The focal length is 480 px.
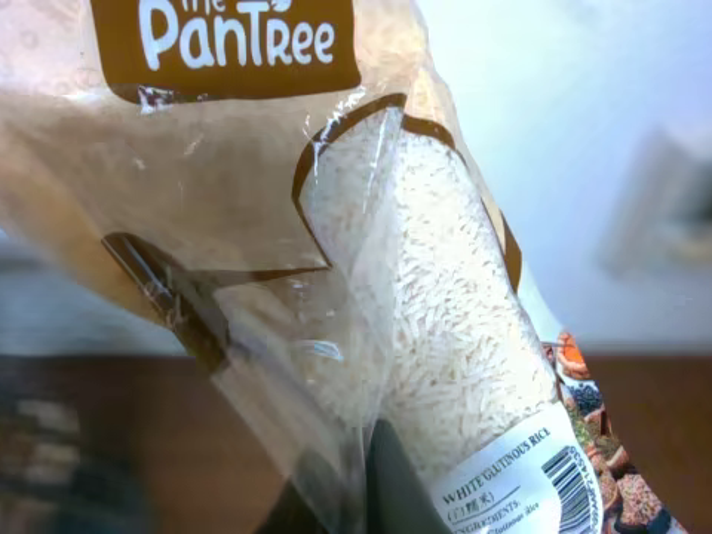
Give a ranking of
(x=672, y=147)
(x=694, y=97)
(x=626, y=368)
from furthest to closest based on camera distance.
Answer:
1. (x=626, y=368)
2. (x=672, y=147)
3. (x=694, y=97)

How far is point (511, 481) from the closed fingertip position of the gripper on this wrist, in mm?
32

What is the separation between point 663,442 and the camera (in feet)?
1.345

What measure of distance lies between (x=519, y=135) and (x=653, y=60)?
68 millimetres

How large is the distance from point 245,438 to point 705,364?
440 millimetres

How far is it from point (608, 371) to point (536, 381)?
1.358 ft

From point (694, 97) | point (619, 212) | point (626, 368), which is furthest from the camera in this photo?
point (626, 368)

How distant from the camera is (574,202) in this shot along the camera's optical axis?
29.7cm

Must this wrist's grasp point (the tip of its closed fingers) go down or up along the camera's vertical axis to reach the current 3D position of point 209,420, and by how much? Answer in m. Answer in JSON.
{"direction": "down", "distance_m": 0.119}

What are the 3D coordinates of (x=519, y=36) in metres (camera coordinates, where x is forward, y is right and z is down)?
(0.219, 0.075, -0.106)

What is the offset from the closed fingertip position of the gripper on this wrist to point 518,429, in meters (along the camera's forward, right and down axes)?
(0.002, 0.033, -0.002)

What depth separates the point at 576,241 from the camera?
1.066 ft

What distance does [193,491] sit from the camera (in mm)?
443

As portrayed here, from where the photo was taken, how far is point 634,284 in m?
0.357

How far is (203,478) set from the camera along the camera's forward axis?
449mm

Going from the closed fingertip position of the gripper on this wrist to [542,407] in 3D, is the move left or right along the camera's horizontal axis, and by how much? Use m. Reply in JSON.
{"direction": "right", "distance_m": 0.038}

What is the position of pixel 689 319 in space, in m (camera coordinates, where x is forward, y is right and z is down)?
(0.390, 0.273, 0.043)

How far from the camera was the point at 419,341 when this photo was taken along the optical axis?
0.096 m

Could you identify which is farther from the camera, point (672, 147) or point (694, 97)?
point (672, 147)

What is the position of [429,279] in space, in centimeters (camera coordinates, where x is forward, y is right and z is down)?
(9.9, 1.5, 0.3)

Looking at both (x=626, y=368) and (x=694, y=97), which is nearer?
(x=694, y=97)

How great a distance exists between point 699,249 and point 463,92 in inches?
7.91

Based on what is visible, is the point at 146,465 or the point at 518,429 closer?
the point at 518,429

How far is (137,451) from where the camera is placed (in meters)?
0.467

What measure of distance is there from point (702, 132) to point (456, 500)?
25.2 cm

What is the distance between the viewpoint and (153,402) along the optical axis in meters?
0.496

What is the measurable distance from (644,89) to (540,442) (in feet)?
0.686
